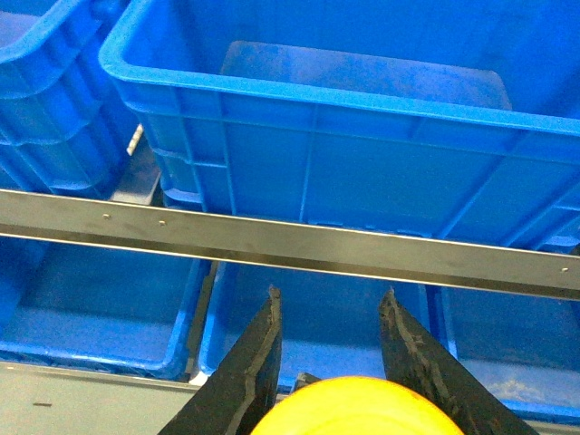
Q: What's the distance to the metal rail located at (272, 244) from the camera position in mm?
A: 367
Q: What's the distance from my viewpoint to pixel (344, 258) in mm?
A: 378
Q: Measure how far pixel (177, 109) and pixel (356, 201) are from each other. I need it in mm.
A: 158
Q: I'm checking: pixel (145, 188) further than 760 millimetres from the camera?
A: nope
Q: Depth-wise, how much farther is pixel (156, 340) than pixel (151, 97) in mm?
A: 542
